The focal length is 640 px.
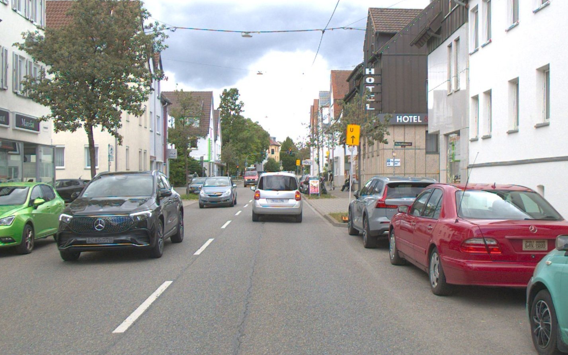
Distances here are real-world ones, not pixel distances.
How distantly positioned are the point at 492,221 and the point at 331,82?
66318 mm

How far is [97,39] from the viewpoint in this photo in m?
21.2

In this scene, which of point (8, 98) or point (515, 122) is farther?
point (8, 98)

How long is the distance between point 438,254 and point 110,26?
1560 centimetres

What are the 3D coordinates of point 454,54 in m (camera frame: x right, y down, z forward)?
(6.14, -4.22, 23.05)

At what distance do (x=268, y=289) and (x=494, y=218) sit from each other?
304 centimetres

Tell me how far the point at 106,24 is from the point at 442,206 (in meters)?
15.7

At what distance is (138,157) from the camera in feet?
140

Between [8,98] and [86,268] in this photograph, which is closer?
[86,268]

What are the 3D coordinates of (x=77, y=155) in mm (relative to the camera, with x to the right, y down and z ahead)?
(-12237, -1237, 38339)

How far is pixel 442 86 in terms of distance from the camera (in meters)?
24.9

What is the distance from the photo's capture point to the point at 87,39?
2152cm

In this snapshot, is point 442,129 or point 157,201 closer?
point 157,201

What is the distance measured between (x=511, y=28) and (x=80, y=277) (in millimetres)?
13464

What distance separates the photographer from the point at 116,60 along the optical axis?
2164cm

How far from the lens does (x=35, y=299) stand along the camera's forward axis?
8.34 meters

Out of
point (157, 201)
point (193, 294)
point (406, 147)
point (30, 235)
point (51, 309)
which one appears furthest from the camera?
point (406, 147)

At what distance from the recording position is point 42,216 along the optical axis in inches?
556

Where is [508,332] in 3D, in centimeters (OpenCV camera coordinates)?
(228, 149, 648)

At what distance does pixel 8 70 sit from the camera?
22.6 metres

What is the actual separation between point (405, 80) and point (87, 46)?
72.6 ft

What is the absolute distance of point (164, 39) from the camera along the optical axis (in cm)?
2264

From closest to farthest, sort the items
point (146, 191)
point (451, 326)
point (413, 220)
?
point (451, 326)
point (413, 220)
point (146, 191)
